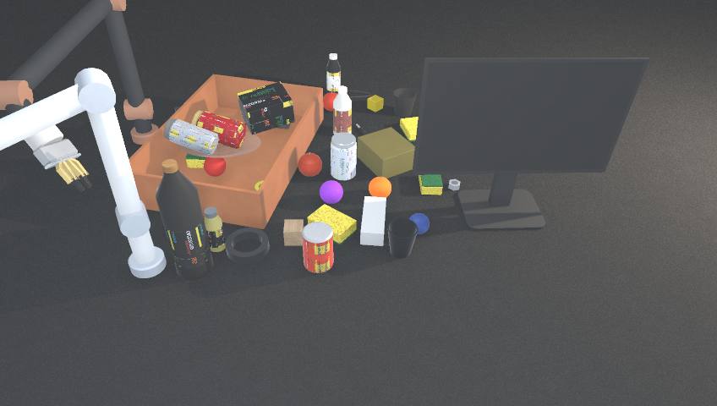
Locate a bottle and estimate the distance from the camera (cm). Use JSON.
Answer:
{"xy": [183, 223], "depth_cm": 114.6}

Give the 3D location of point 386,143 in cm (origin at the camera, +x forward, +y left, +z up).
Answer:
(160.5, -8.7, 18.3)

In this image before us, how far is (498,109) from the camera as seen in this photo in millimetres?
1274

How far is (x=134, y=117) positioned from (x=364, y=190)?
76.5 centimetres

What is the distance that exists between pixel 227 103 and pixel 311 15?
0.98 metres

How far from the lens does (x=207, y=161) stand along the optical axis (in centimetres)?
153.1

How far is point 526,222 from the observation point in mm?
1436

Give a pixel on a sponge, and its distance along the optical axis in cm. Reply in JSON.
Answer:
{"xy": [336, 221], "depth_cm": 137.5}

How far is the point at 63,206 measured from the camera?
1453mm

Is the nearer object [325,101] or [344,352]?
[344,352]

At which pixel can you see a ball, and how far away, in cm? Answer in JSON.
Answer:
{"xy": [420, 222], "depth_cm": 136.3}

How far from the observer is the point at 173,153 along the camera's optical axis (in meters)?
1.64

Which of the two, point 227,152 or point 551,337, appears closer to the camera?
point 551,337

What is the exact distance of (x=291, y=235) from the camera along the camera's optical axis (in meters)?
1.33

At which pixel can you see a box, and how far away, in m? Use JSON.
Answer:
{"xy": [266, 107], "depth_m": 1.614}

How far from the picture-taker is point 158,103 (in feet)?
6.27

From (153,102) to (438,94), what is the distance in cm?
116.4

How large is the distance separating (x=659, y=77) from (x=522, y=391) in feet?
5.65

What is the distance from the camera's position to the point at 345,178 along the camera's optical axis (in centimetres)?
156.6

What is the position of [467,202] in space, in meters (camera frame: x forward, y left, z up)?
(1.495, -0.313, 0.001)

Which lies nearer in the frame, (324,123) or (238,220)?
(238,220)
